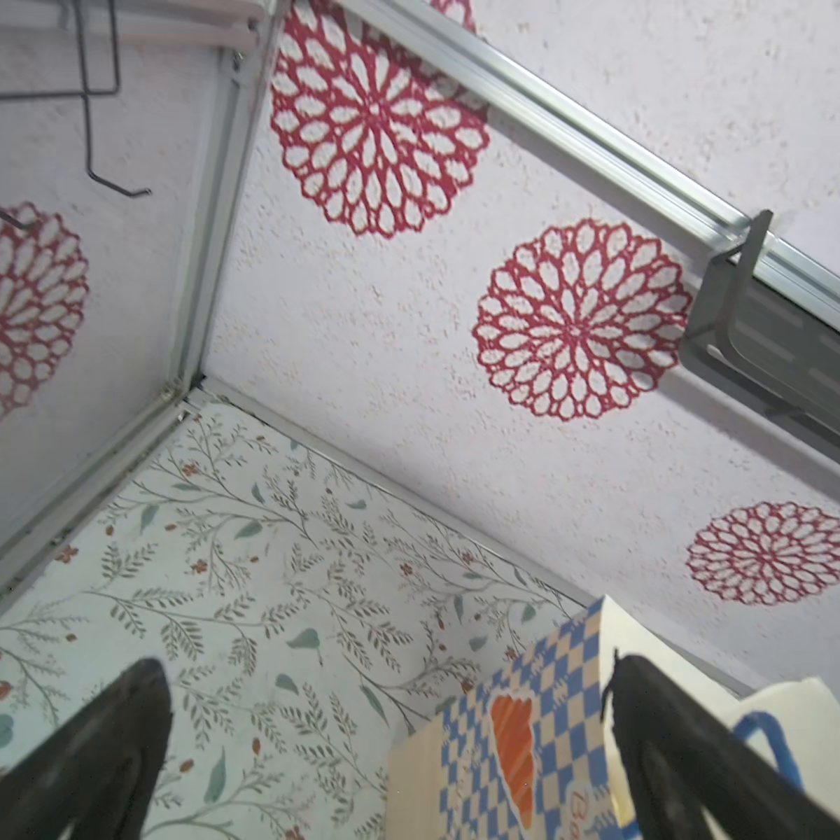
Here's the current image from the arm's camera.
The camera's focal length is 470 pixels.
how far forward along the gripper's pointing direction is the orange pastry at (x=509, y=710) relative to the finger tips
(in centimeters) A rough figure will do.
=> 11
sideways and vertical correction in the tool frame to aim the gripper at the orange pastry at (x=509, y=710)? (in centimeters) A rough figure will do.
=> right by 7 / down by 18
